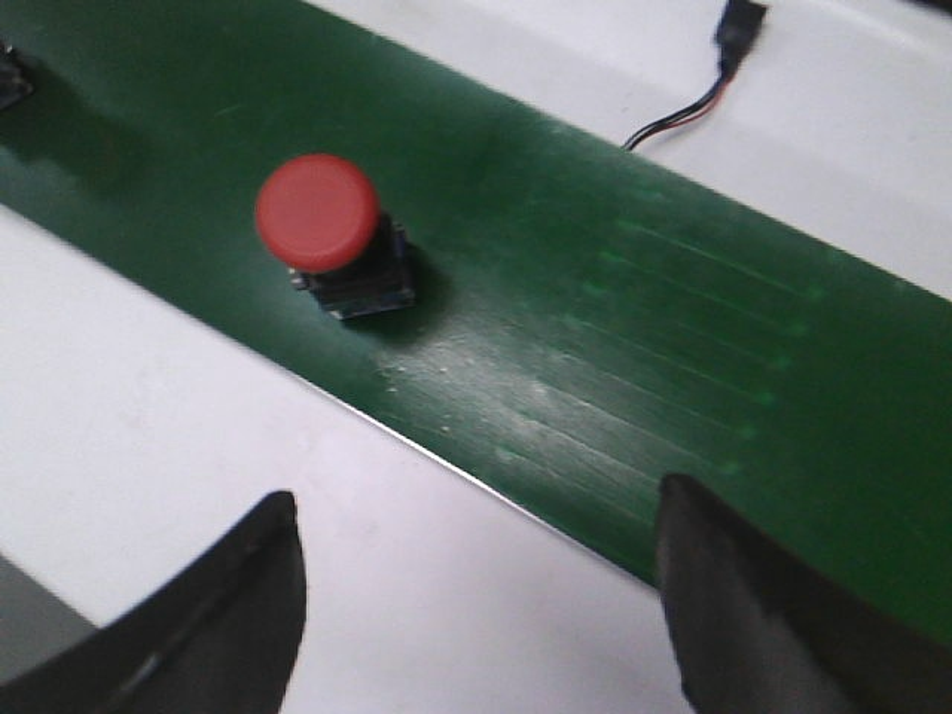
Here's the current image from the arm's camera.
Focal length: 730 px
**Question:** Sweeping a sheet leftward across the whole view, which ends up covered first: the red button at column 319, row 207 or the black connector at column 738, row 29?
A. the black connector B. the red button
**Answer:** A. the black connector

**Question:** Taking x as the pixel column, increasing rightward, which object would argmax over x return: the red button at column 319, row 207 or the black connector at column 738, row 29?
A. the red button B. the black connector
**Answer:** B. the black connector

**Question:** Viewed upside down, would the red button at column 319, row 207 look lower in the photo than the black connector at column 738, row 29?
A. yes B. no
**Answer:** B. no

